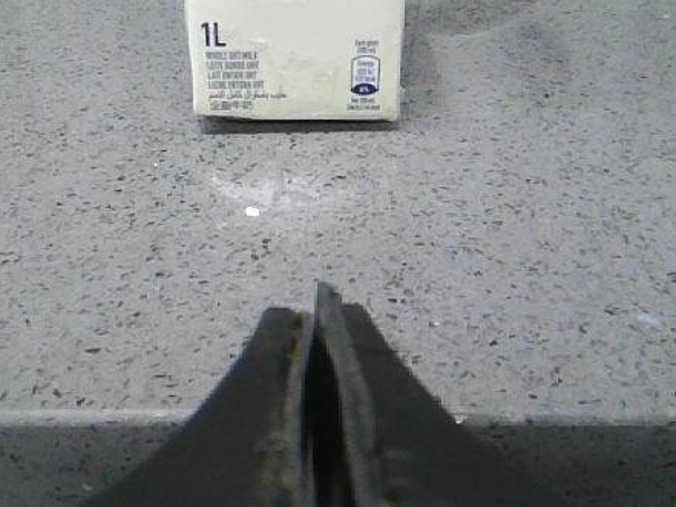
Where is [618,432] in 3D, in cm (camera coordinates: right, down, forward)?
(6.2, 3.9, 17.5)

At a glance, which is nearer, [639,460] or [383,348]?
[383,348]

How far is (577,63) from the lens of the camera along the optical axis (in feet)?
1.064

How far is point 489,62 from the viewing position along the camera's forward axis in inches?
12.77

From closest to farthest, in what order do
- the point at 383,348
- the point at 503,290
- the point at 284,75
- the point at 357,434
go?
the point at 357,434
the point at 383,348
the point at 503,290
the point at 284,75

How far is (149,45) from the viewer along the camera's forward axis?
0.335 m

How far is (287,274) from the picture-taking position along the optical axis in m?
0.209

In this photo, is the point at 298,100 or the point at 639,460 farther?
the point at 298,100

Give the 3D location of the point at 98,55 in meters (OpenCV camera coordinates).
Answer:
(-0.106, -0.087, 0.324)

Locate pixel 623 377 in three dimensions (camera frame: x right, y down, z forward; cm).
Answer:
(6.7, 2.9, 18.4)

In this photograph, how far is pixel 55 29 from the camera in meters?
0.348

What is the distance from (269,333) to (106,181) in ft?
0.506

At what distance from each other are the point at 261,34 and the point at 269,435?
0.193 metres

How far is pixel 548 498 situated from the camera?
0.069 m

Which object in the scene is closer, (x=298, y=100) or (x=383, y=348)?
(x=383, y=348)

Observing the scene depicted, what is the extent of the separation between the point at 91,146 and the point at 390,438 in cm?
21.4

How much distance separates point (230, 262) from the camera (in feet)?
0.699

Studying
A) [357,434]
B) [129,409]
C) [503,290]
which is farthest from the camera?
[503,290]

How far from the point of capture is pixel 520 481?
7.2 cm

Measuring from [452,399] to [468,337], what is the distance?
0.020 meters

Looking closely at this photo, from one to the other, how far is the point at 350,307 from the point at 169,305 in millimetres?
92

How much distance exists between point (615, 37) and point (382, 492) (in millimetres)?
329

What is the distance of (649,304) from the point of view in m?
0.204
